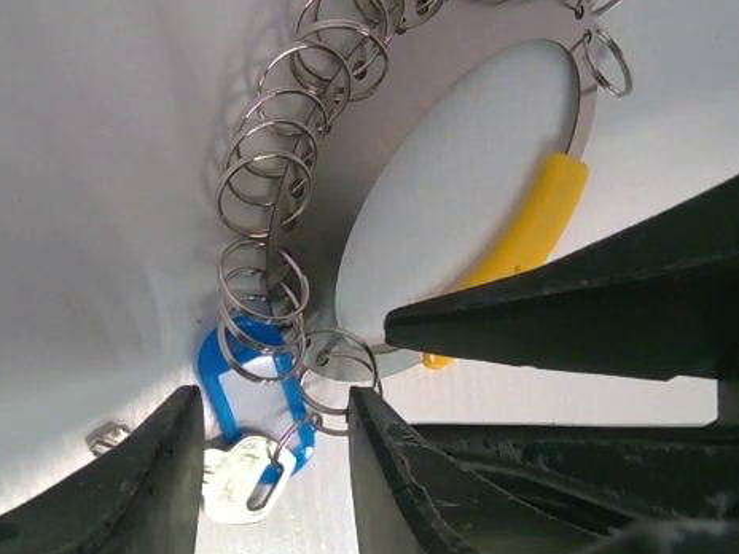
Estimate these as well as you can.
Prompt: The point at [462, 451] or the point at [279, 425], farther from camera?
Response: The point at [279, 425]

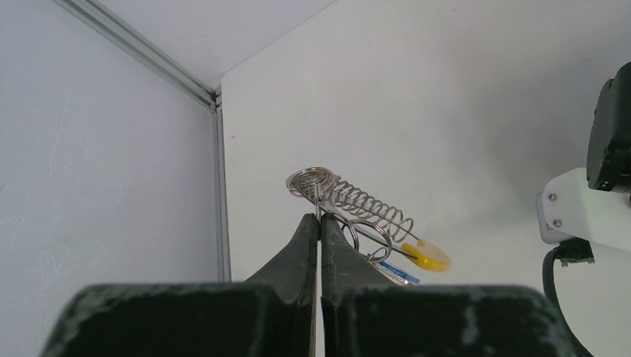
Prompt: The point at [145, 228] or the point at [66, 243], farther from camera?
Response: The point at [145, 228]

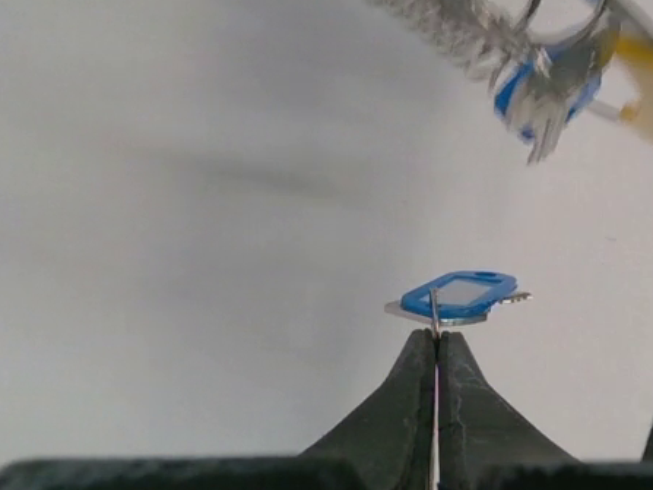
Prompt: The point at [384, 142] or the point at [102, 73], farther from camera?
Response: The point at [102, 73]

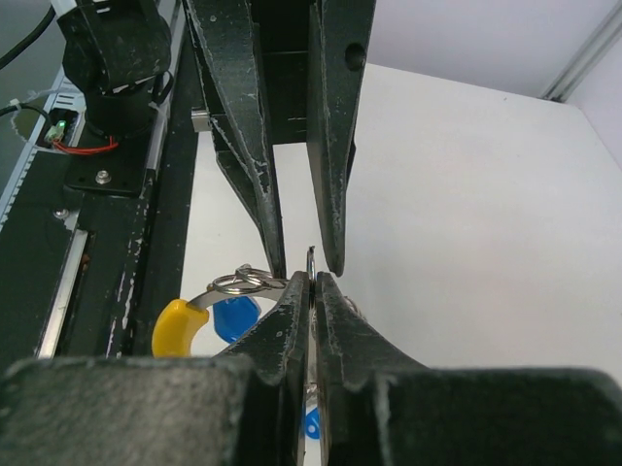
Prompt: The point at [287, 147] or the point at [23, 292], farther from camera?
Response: The point at [287, 147]

